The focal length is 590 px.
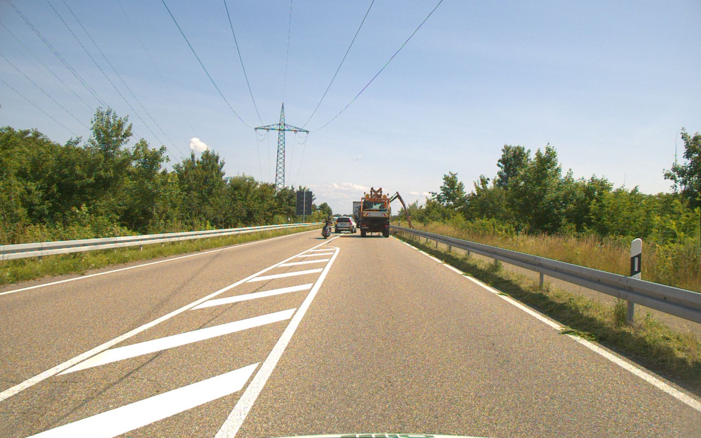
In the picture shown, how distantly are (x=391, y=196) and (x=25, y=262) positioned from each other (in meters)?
39.5

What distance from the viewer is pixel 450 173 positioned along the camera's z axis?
6846 cm

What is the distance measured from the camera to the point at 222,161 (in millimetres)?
55821

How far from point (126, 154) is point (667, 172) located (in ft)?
86.6

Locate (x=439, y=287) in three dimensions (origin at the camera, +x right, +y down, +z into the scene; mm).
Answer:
(1844, 1510, 13040)

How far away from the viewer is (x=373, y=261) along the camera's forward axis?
20.1m

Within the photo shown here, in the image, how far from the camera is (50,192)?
88.9 ft

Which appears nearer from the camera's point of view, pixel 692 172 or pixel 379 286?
pixel 379 286

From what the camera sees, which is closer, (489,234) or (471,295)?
(471,295)

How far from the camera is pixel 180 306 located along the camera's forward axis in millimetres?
9812

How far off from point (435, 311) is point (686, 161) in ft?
79.8

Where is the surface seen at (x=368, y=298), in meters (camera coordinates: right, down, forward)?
(0.22, 1.49, 11.11)

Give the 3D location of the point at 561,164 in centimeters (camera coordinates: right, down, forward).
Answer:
(1405, -334, 4041)

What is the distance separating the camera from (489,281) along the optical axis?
1399cm

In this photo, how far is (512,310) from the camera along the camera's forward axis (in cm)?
983

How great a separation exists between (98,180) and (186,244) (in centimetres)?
734

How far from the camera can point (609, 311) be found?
356 inches

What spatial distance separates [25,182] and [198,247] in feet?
28.3

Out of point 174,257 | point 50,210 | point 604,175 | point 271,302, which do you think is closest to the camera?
point 271,302

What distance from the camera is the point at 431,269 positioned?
683 inches

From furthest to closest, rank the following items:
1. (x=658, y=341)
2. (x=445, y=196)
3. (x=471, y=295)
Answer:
(x=445, y=196) > (x=471, y=295) > (x=658, y=341)

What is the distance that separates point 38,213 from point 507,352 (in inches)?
971
